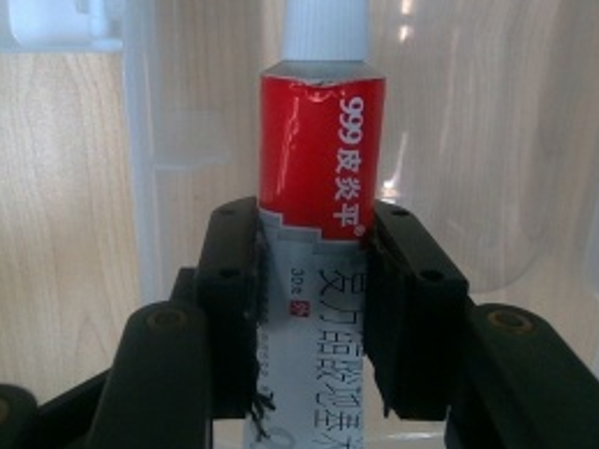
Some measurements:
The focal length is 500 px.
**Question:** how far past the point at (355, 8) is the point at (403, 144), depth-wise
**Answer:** My estimate is 14.2 cm.

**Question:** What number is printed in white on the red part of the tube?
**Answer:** 999

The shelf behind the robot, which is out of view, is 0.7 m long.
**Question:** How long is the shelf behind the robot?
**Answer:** The shelf behind the robot is 0.7 m long.

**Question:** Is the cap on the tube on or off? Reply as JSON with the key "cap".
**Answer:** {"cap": "on"}

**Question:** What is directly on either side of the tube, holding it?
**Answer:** Black gripper fingers

